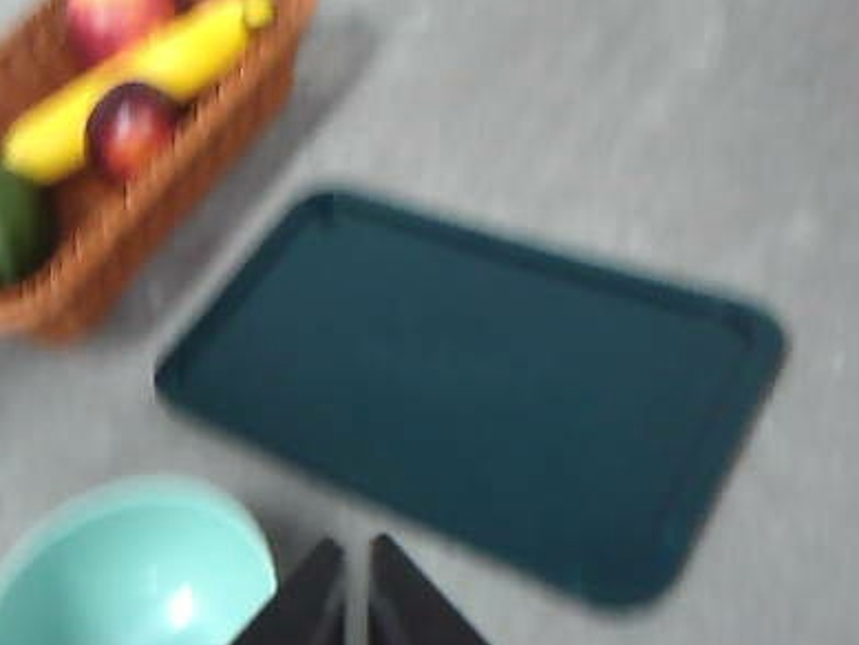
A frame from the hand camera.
the dark green tray at x=546, y=405 side relative to gripper (left/right):
right
measured depth of the dark green tray at x=546, y=405:
44.0 cm
